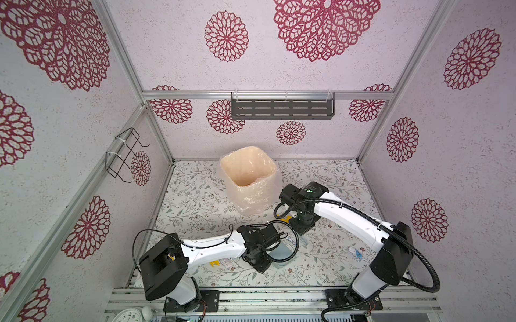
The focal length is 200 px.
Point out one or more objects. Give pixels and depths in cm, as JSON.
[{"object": "blue white scrap", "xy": [354, 251], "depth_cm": 86.9}]
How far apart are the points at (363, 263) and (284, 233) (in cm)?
39.2
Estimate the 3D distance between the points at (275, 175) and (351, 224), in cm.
39.9
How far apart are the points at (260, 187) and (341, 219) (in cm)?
35.8
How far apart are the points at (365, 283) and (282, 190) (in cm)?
36.7
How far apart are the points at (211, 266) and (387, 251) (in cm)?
65.8
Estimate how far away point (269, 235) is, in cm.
64.6
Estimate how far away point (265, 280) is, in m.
0.808
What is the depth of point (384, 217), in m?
1.048
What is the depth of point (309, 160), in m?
1.237
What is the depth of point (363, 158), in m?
1.255
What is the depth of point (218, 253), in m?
0.512
